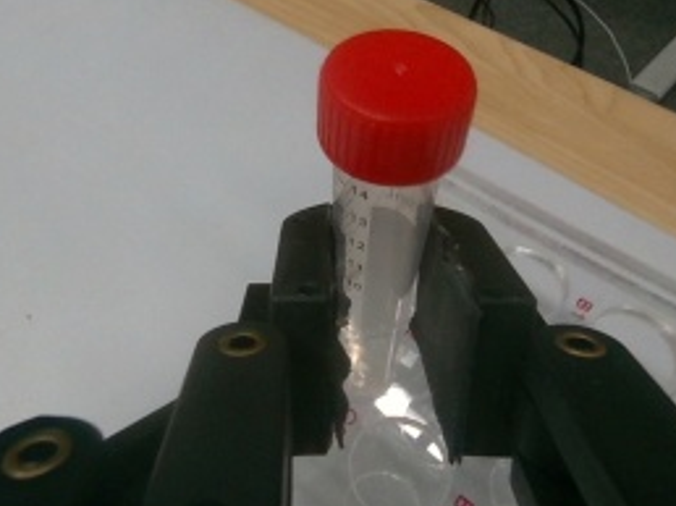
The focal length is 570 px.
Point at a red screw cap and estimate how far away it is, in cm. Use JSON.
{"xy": [396, 82], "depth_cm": 6.1}
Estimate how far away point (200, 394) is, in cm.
6.1
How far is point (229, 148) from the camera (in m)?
0.245
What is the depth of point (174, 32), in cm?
29.7
